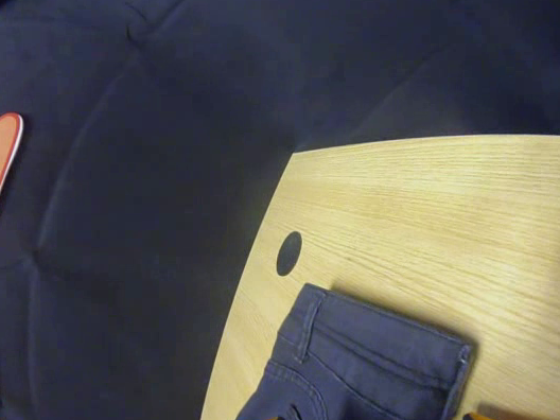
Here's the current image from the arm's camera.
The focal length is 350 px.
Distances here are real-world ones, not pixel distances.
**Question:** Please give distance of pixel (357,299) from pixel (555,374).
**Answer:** roughly 15.1 centimeters

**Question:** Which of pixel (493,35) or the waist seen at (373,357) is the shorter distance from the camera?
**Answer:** the waist seen at (373,357)

